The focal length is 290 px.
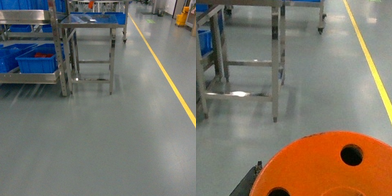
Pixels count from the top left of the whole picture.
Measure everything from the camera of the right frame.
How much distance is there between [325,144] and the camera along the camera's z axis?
7.1 centimetres

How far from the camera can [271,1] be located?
1.580 m

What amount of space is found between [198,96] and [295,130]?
2.667 ft

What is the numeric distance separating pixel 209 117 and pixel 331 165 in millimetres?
2024

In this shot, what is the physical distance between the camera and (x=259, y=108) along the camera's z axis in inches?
83.20

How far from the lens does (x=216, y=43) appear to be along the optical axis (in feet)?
7.554

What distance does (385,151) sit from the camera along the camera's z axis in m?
0.070

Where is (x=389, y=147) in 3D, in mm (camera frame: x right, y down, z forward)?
(23, 12, 71)

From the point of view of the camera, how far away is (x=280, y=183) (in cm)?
6.7

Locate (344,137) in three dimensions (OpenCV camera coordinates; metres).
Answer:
(0.012, 0.010, 0.071)

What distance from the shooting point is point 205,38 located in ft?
7.743

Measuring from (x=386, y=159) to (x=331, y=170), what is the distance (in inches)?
0.53

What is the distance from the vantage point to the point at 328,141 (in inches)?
2.81

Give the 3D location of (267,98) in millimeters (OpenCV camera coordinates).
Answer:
(-168, 2, 1879)

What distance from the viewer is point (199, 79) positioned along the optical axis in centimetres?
184.9
